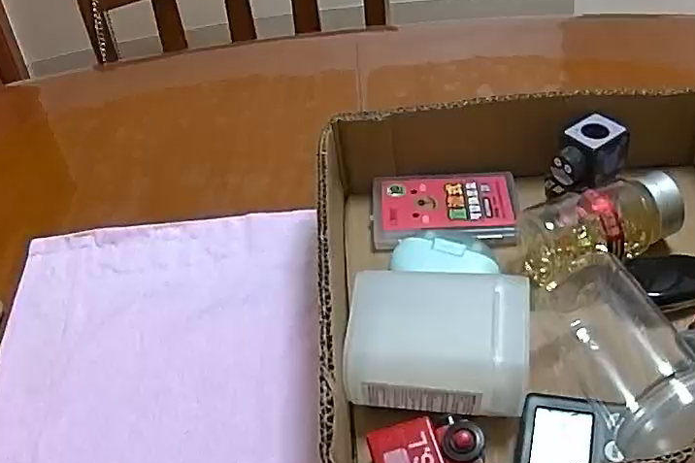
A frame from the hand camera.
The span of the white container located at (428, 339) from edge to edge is 3.2 inches.
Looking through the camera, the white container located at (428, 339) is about 12.6 inches away.
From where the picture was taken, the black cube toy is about 15.4 inches away.
